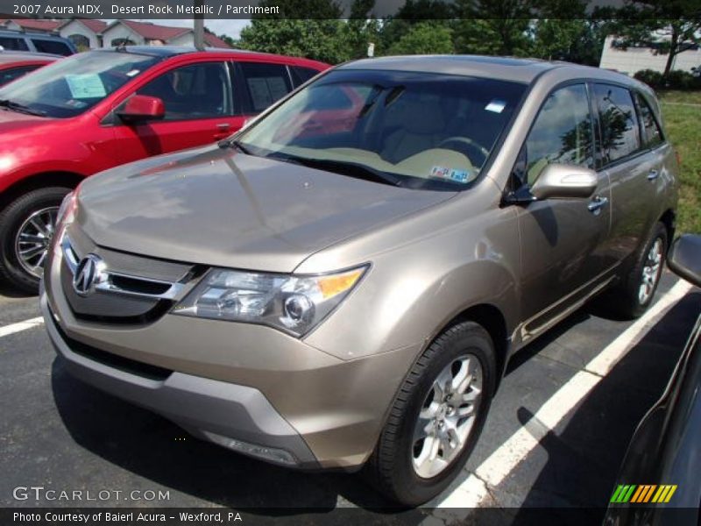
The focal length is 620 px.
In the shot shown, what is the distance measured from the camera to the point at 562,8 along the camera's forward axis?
143 ft

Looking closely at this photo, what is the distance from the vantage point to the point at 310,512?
8.11 ft

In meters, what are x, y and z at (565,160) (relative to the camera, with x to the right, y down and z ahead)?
(1.14, -0.54, 3.28)

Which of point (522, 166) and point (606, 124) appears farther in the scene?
point (606, 124)

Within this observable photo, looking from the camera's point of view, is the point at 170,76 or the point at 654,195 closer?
the point at 654,195

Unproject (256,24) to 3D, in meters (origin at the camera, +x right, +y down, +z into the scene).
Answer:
(-4.31, -10.93, 28.25)

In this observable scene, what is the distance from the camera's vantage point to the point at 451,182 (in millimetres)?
2725

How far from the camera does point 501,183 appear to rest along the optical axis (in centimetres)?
274

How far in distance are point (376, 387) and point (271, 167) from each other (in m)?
1.35

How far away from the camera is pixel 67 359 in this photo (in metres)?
2.33

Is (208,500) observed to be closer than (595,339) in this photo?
Yes

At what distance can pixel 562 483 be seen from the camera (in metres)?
2.80

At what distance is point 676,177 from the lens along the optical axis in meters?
4.68

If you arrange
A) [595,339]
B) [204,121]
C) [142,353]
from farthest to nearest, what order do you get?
1. [204,121]
2. [595,339]
3. [142,353]

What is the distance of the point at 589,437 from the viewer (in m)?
3.16

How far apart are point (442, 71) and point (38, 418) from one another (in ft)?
8.80

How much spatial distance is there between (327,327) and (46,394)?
6.16ft

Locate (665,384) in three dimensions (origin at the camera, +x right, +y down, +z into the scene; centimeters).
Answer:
(195, 75, 381)

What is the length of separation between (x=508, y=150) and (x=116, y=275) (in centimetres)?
177

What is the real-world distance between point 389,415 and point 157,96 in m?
3.66

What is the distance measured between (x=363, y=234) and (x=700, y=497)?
126 cm

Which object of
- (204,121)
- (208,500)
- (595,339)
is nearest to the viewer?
(208,500)

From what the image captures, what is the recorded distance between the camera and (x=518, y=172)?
9.44 ft
